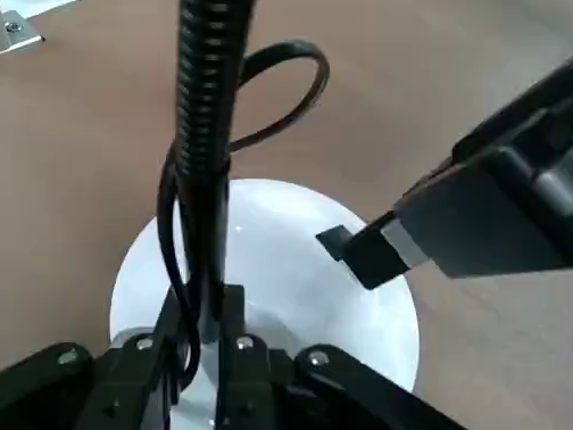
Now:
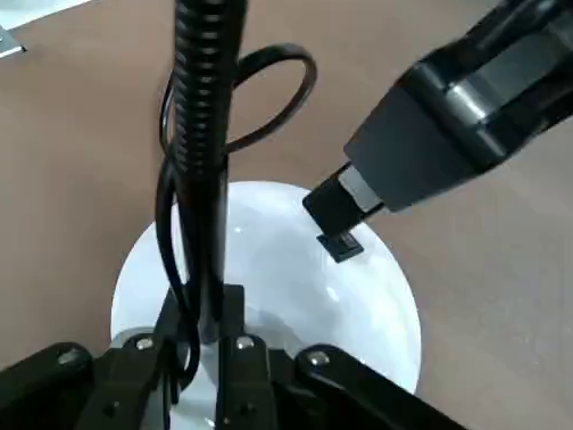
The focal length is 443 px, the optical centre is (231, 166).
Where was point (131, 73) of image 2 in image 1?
[150, 64]
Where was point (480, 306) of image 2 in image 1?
[496, 301]
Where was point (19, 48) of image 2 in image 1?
[39, 37]
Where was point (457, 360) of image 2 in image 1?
[475, 352]
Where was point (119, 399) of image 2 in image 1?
on the gripper
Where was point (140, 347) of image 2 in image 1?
on the gripper
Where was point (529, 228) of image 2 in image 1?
hidden
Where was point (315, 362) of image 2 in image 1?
on the gripper
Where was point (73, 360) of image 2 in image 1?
on the gripper
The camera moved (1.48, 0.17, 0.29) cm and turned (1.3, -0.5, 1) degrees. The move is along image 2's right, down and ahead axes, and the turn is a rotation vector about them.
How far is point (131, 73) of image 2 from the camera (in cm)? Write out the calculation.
Match in image 1: (150, 64)
Lens distortion: small
Corrected for the turn = (150, 64) rotated by (-1.3, 0.5, -1) degrees = (153, 76)
Shift in x = 153 - 131 = 22 px
Pixels from centre = 153 - 231 = -78 px
Depth = (focal length * move right - pixels from centre * move ahead) / shift = (443 * 1.48 - (-78) * 0.29) / 22 = (655.64 - (-22.62)) / 22 = 678.26 / 22 = 30.8 cm
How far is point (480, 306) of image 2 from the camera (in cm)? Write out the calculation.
Match in image 1: (496, 301)
Lens distortion: small
Corrected for the turn = (496, 301) rotated by (-1.3, 0.5, -1) degrees = (506, 308)
Shift in x = 506 - 480 = 26 px
Pixels from centre = 506 - 231 = 275 px
Depth = (focal length * move right - pixels from centre * move ahead) / shift = (443 * 1.48 - 275 * 0.29) / 26 = (655.64 - 79.75) / 26 = 575.89 / 26 = 22.1 cm
